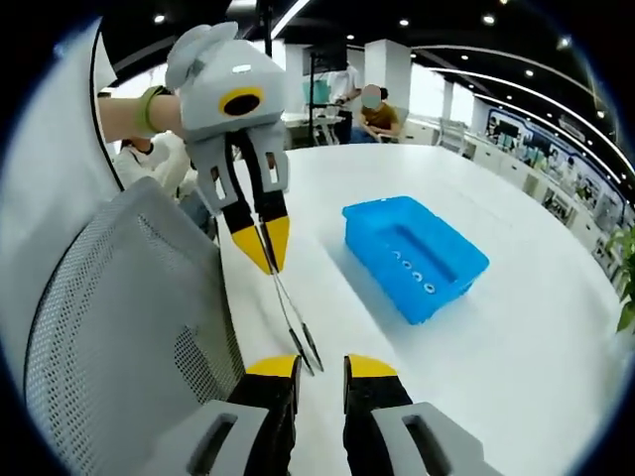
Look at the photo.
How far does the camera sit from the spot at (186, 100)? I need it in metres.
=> 0.081 metres.
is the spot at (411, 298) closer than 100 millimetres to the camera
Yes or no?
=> No.
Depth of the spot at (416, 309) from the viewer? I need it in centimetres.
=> 18.0 centimetres.
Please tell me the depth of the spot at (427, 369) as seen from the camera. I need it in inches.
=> 6.2 inches.
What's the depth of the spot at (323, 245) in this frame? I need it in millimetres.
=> 290 millimetres.
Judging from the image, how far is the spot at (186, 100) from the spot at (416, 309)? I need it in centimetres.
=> 24.7 centimetres.
